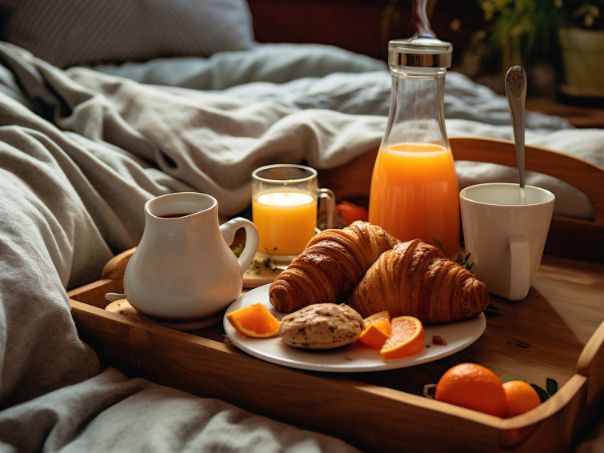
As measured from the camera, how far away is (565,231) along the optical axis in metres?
1.10

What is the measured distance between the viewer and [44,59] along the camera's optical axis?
182 centimetres

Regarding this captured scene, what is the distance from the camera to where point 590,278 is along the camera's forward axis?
100 cm

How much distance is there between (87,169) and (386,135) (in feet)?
1.71

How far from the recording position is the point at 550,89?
8.92ft

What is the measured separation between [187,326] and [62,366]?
0.16 m

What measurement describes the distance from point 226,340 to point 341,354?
0.14 meters

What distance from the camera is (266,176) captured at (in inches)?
41.9

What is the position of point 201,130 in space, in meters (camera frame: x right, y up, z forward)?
(-0.20, 0.19, 1.30)

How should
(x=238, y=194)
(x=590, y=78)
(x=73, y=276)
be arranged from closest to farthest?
(x=73, y=276) < (x=238, y=194) < (x=590, y=78)

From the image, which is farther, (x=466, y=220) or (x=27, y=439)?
(x=466, y=220)

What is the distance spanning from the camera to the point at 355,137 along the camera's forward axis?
1269 mm

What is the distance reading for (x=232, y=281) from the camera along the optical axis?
821 mm

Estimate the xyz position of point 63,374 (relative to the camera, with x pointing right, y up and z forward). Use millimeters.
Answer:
(-291, -181, 792)

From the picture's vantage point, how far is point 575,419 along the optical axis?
679 millimetres

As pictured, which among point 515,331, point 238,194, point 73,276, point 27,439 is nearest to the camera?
point 27,439

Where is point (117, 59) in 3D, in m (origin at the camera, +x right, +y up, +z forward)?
(-0.57, 0.51, 1.99)

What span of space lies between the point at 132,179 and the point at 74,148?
11 cm

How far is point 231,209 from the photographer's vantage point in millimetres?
1233

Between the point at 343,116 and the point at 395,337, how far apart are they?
75 centimetres

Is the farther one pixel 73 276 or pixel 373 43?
pixel 373 43

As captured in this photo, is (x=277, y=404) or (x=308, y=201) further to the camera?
(x=308, y=201)

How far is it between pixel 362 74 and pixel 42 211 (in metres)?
1.32
